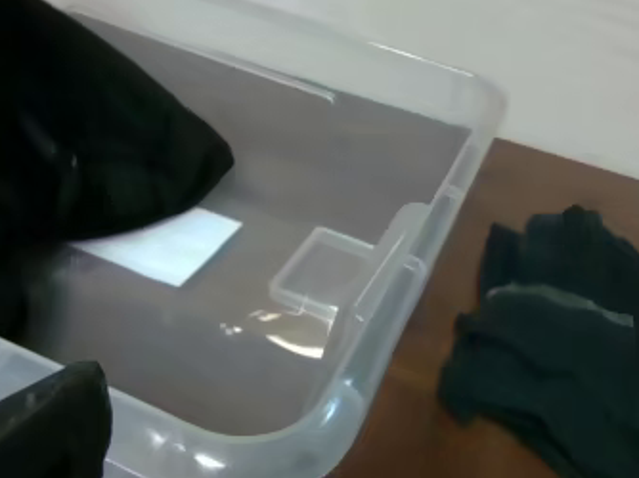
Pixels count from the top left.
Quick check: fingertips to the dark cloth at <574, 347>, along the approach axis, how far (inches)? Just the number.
7.5

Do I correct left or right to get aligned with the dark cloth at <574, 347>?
right

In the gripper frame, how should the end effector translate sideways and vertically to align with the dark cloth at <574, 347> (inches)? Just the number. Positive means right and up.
[3.3, -5.5]

